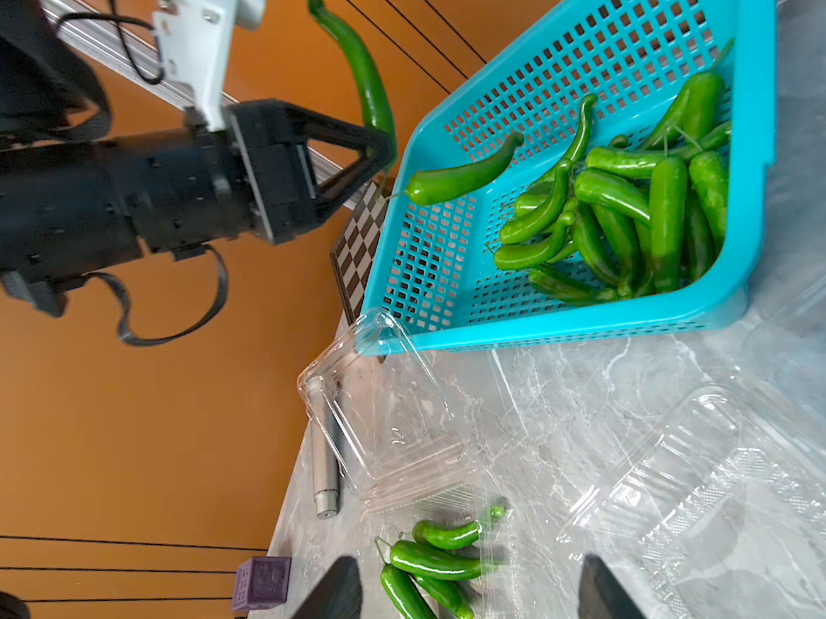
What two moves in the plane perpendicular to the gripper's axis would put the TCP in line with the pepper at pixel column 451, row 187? left by 0.012 m / up by 0.044 m
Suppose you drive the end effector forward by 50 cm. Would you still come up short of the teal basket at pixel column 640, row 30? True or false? false
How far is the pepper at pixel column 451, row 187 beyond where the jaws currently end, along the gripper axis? ~0.238 m
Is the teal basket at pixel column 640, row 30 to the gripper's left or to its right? right
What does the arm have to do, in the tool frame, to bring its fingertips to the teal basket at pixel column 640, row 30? right by 0.129 m / up by 0.139 m / forward by 0.322 m
